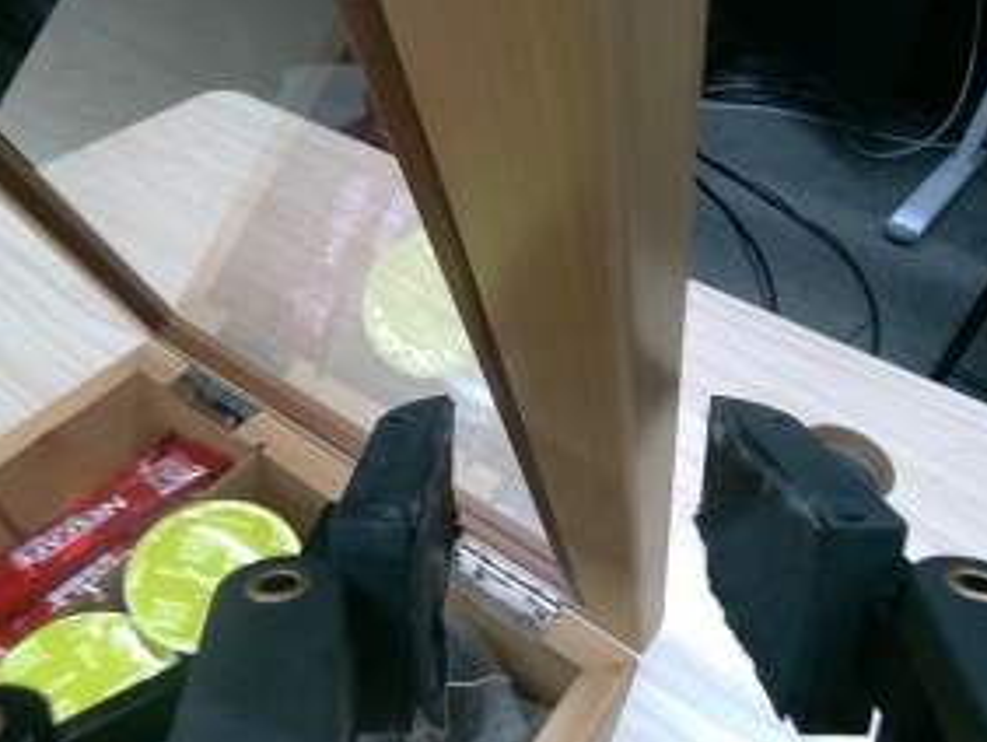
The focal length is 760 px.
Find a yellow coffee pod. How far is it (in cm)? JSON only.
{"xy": [218, 537], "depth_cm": 24.7}
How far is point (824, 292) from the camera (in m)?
1.445
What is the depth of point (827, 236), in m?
1.557
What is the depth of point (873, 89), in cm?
158.4
